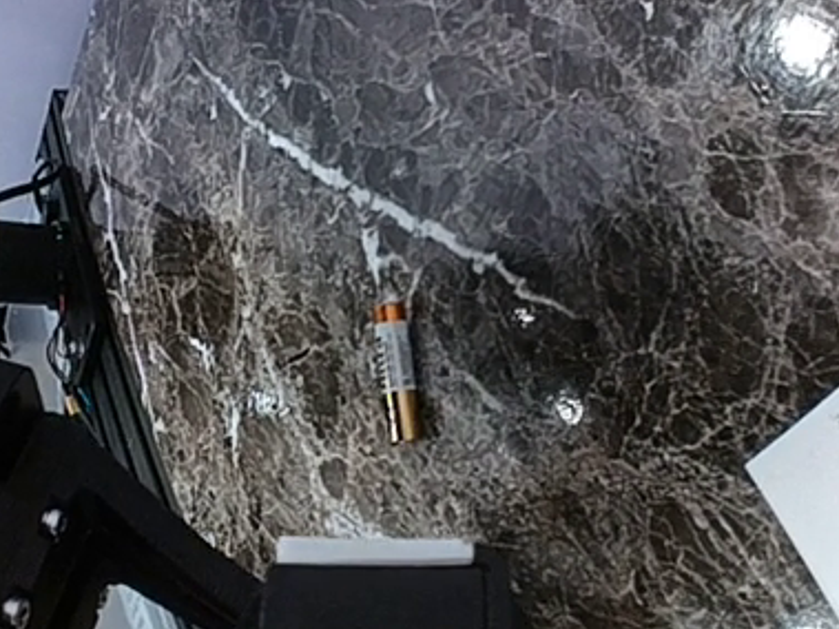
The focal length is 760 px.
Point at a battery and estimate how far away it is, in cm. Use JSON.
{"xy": [392, 322], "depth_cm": 23.1}
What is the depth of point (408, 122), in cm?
24.4
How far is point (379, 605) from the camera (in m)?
0.06
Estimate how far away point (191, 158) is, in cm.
38.3
